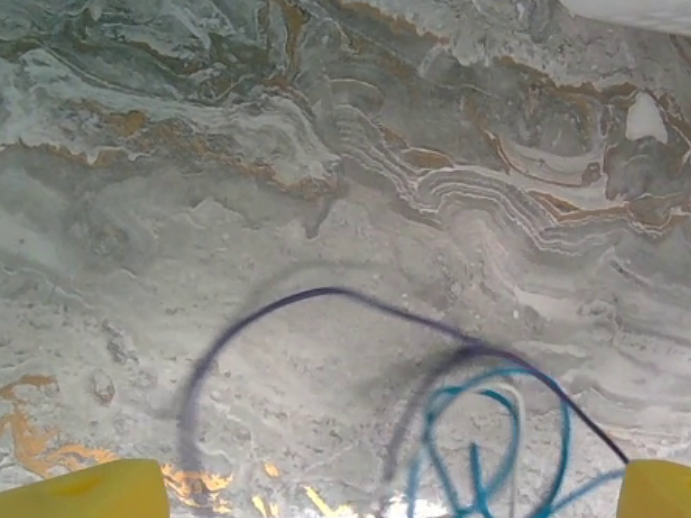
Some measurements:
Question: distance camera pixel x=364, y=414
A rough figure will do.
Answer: Approximately 17 cm.

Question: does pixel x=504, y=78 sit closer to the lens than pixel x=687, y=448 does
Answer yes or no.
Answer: Yes.

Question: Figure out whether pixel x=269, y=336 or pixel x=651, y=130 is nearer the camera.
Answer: Closer: pixel x=269, y=336

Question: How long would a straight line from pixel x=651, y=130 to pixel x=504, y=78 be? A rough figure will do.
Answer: Just about 7 cm.

